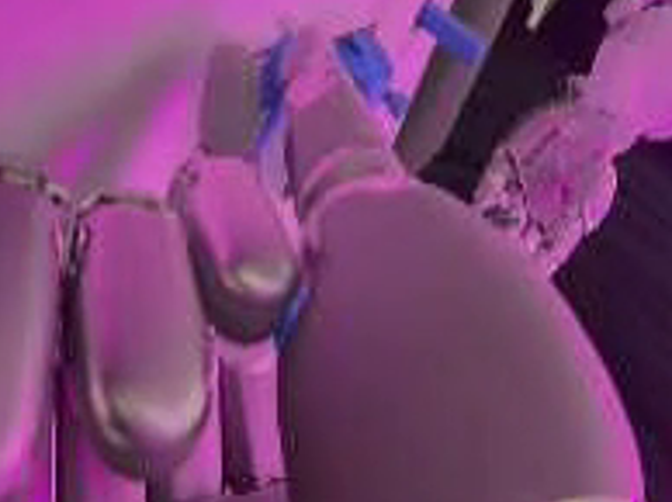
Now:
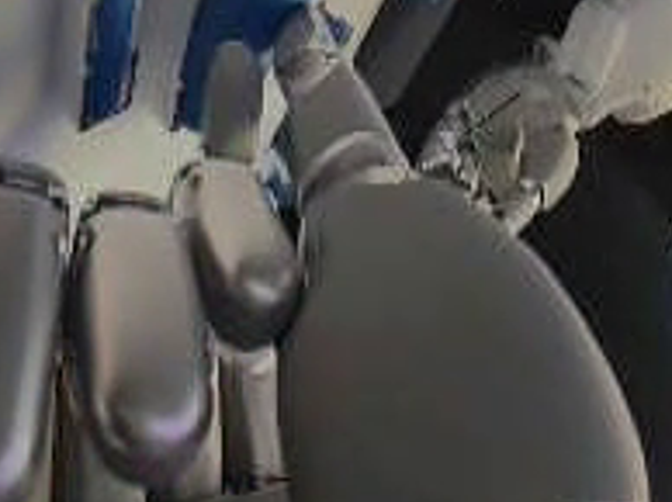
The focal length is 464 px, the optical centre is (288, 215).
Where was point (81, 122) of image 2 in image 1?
hidden
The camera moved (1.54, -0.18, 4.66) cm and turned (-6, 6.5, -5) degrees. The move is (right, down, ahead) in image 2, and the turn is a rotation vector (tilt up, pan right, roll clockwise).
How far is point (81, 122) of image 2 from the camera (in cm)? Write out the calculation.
In image 1: hidden, so can't triangulate
Estimated depth ≈ 12.7 cm
